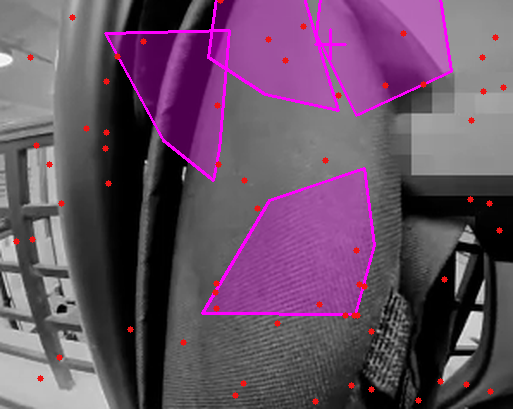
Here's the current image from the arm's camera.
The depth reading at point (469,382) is 29.3 cm.
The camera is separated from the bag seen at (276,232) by 8.3 cm.
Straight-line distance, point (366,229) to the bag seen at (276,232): 2.8 cm.
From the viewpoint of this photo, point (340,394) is 6.2 cm away.
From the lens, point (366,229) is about 7.8 cm away.
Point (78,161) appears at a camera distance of 12.1 cm.
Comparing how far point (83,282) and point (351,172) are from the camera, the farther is point (83,282).
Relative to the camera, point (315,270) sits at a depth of 7.5 cm.
